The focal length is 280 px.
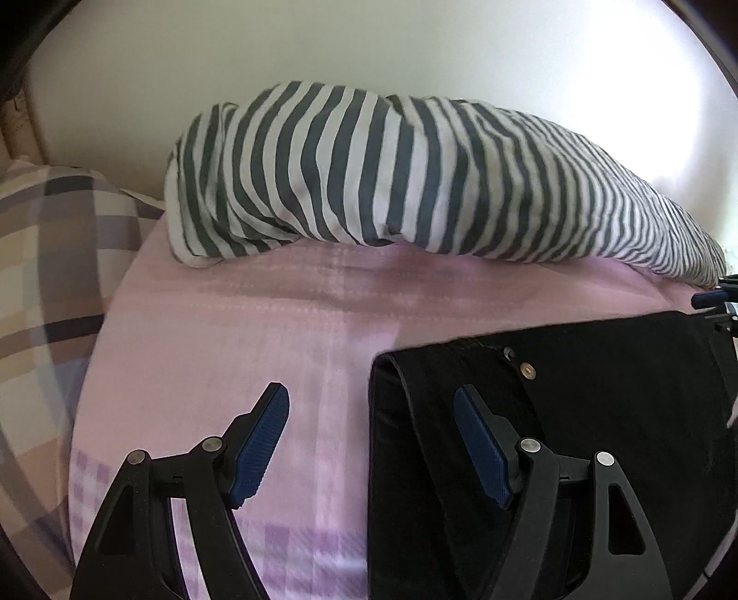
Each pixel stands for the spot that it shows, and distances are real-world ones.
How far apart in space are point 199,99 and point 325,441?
0.41 metres

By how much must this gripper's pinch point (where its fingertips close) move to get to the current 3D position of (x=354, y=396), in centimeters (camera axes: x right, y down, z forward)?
(-0.8, 1.1, 1.9)

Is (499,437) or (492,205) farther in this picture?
(492,205)

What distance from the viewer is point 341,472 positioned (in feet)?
0.41

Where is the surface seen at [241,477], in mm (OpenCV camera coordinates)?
(-35, 45, 62)

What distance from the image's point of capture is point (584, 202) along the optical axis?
6.27 inches

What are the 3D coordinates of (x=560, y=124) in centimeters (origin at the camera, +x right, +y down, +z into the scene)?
(25.6, -25.3, 25.4)

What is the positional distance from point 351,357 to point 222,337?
3.29 inches

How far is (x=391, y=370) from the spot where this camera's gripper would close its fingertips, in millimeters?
16

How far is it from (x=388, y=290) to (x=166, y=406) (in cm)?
16.4

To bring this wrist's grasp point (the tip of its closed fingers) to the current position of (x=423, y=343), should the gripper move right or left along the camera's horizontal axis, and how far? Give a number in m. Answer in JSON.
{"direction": "right", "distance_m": 0.032}

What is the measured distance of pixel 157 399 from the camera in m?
0.13

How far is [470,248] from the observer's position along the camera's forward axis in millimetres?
175

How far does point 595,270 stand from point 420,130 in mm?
223

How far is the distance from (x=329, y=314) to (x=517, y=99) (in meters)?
0.34

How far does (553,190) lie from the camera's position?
15.5 centimetres

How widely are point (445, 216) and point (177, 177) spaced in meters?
0.19

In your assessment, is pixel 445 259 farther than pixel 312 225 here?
Yes

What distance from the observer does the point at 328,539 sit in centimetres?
10.5

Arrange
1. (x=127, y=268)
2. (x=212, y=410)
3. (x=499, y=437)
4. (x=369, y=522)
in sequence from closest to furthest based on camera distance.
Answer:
(x=499, y=437) < (x=369, y=522) < (x=212, y=410) < (x=127, y=268)

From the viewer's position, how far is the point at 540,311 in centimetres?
18.9

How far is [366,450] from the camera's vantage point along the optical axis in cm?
13.4

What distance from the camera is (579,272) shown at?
21.4 centimetres

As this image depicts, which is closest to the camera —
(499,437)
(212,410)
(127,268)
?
(499,437)

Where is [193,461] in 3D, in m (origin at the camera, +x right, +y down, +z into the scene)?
(-0.050, 0.043, 0.061)

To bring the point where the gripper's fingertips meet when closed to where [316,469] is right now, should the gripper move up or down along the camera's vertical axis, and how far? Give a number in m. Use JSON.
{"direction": "down", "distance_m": 0.045}

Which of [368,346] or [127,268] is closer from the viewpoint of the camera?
[368,346]
